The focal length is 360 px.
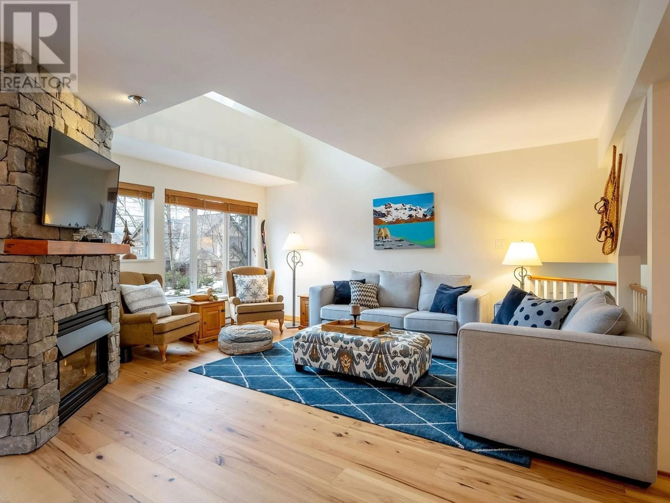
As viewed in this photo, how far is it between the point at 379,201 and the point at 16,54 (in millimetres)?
4102

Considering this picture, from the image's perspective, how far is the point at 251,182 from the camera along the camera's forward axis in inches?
240

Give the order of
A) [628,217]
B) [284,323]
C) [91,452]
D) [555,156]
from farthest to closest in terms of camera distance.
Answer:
1. [284,323]
2. [555,156]
3. [628,217]
4. [91,452]

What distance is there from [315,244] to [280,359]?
8.18ft

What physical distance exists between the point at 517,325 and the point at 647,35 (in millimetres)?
1727

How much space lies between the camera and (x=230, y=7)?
1.79 m

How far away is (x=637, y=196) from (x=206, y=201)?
5028mm

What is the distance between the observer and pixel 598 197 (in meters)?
3.96

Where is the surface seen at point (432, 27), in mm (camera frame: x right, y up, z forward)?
(538, 1243, 1988)

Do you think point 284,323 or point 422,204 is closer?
point 422,204

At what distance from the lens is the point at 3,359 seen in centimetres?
209

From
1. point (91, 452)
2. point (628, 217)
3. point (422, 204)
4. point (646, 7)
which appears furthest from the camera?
point (422, 204)

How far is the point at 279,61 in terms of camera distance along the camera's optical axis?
233cm

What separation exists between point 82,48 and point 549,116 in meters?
3.68

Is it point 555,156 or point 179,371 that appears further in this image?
point 555,156

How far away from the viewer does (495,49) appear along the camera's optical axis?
7.28 ft

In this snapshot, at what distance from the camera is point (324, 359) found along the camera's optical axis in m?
3.26

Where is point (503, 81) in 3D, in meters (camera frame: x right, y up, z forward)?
(1.24, 1.25, 2.65)

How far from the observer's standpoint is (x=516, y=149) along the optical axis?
4375 mm

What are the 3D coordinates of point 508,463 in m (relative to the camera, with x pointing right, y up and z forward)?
(0.96, -1.16, 1.98)

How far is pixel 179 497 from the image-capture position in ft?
5.55

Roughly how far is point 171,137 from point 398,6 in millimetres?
3165

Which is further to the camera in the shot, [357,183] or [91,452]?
[357,183]
